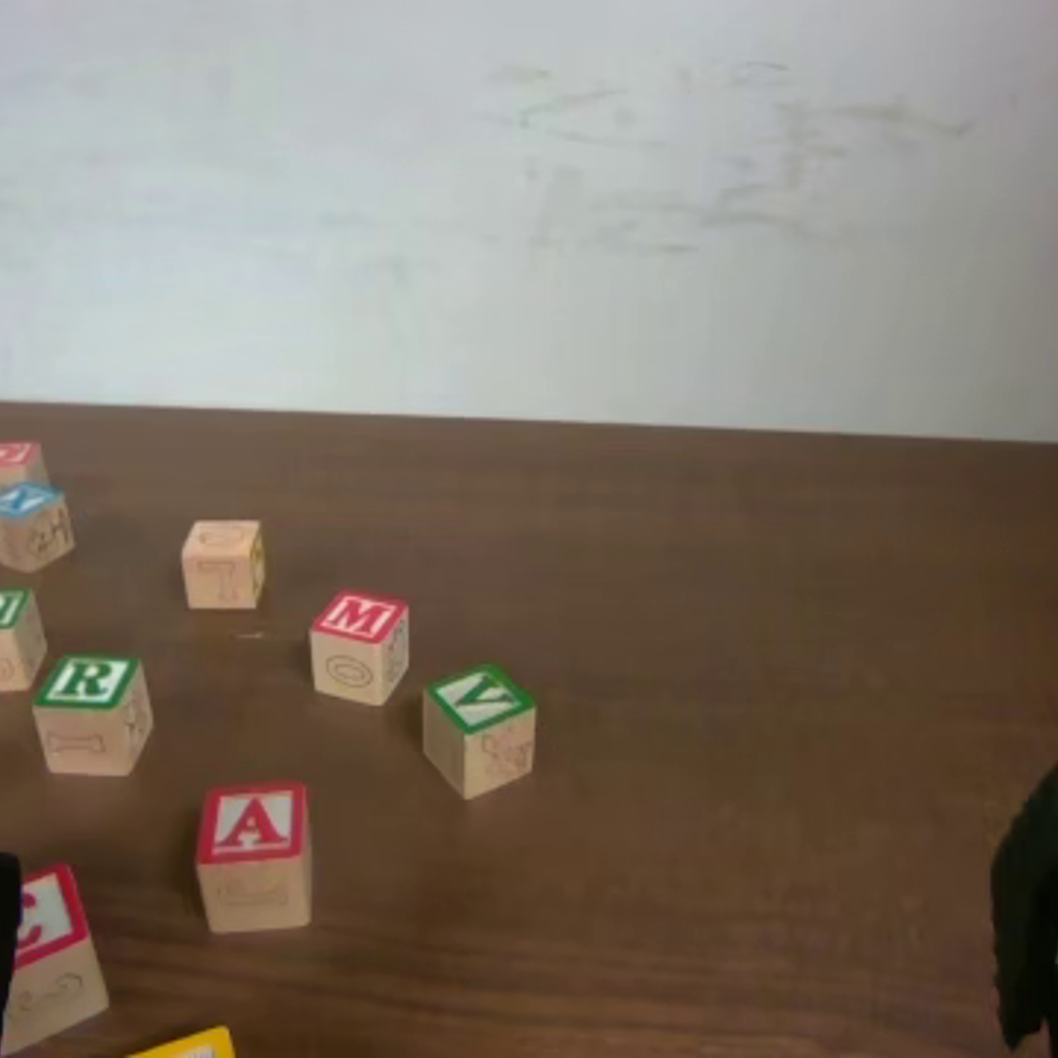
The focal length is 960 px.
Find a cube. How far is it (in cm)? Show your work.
Position in the image: (480, 709)
Endpoints: (479, 668), (479, 794)
Span in pixels = 794 − 668 = 126 px
Physical span ≈ 4.4 cm
Depth = focal length × physical span / span in pixels = 960 × 4.4 / 126 = 33.5 cm
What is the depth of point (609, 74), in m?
0.520
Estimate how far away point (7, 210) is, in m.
0.584
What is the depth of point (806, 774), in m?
0.346
